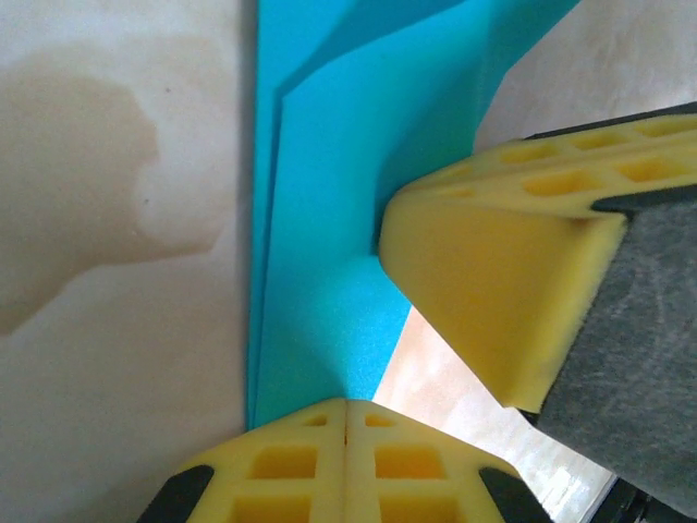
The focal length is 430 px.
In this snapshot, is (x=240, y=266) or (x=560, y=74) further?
(x=560, y=74)

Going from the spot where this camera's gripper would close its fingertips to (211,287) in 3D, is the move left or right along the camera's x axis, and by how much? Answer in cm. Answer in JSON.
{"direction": "left", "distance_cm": 2.1}

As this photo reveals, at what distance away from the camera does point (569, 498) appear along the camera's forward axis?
9.69 inches

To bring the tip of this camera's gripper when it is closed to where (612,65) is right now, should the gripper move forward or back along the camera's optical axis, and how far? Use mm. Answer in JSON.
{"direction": "forward", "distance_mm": 41}

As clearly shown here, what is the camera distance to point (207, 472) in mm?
63

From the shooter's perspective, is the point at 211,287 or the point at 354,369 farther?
the point at 354,369

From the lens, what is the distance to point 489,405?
0.472ft

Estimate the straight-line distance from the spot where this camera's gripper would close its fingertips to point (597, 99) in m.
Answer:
0.12

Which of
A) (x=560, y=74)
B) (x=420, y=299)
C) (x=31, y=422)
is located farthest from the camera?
(x=560, y=74)

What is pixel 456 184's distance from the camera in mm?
75

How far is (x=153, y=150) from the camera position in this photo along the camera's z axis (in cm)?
5.6

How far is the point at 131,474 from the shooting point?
6.6cm

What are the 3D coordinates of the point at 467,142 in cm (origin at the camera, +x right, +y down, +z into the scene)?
(2.6, -2.5, 8.8)

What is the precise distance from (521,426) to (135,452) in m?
0.15

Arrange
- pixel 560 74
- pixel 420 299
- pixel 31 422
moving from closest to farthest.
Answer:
pixel 31 422
pixel 420 299
pixel 560 74

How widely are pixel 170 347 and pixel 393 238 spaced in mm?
42

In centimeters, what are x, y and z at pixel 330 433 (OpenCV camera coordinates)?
(-0.2, 2.9, 7.5)

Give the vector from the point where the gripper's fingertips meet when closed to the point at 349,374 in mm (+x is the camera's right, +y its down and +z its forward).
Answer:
(1, -11, -3)

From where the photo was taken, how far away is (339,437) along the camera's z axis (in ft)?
0.24

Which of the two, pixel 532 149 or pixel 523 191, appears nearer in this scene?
pixel 523 191

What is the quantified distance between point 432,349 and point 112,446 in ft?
0.25

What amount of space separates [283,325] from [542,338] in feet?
0.14

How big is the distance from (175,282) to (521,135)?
0.09m

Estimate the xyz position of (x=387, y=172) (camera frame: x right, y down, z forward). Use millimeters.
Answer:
(8, -17, 78)

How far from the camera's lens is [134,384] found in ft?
0.21

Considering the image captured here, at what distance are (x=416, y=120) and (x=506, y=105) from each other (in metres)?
0.04

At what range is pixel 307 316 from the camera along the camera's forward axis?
79 millimetres
